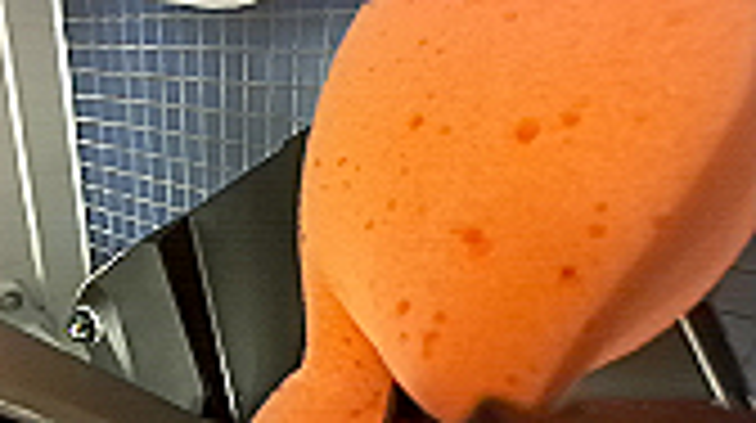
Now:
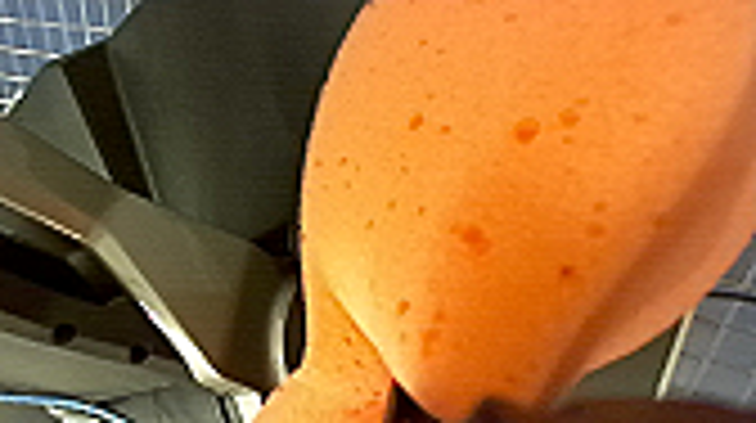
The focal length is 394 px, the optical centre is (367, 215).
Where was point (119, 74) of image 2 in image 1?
[198, 243]
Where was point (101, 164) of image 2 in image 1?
[180, 324]
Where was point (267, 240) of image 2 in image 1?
hidden
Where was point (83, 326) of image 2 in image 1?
out of view
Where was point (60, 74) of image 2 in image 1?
[155, 249]
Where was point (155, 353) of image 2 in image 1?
out of view
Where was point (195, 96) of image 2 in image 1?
[260, 275]
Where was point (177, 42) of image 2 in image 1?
[248, 229]
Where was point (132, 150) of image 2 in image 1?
[205, 309]
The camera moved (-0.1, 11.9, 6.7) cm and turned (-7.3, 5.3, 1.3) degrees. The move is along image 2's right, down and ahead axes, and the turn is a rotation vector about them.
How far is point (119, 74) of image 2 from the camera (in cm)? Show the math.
Same point in image 1: (198, 243)
Lens distortion: small
With the camera's turn undone = (198, 243) rotated by (7.3, -5.3, -1.3) degrees = (153, 197)
Disparity in y = 197 - 74 = 123 px
Pixels from centre = 197 - 215 = -18 px
Depth = (focal length * move down - pixels from centre * move ahead) / disparity = (394 * 11.9 - (-18) * 6.7) / 123 = (4688.6 - (-120.6)) / 123 = 4809.2 / 123 = 39.1 cm
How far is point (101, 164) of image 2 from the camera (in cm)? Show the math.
Same point in image 1: (180, 324)
Lens distortion: small
With the camera's turn undone = (180, 324) rotated by (7.3, -5.3, -1.3) degrees = (141, 280)
Disparity in y = 280 - 164 = 116 px
Pixels from centre = 280 - 215 = 65 px
Depth = (focal length * move down - pixels from centre * move ahead) / disparity = (394 * 11.9 - 65 * 6.7) / 116 = (4688.6 - 435.5) / 116 = 4253.1 / 116 = 36.7 cm
